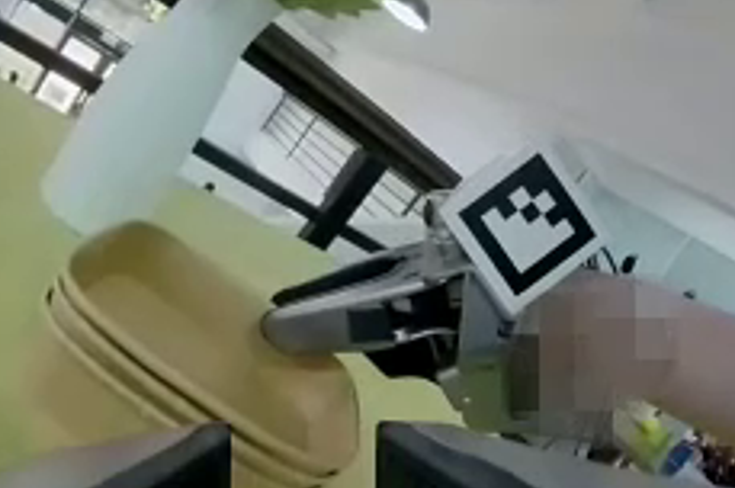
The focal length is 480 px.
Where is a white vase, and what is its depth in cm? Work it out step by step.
Location: (133, 136)
Edge pixels: (113, 72), (200, 126)
Apparent size = sqrt((200 - 113)^2 + (126 - 72)^2) = 102 px
True size: about 7.9 cm
Distance from the camera = focal length * true size / apparent size = 480 * 7.9 / 102 = 37.2 cm
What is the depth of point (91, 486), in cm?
7.2
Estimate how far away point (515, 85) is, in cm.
466.2
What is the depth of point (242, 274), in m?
0.510
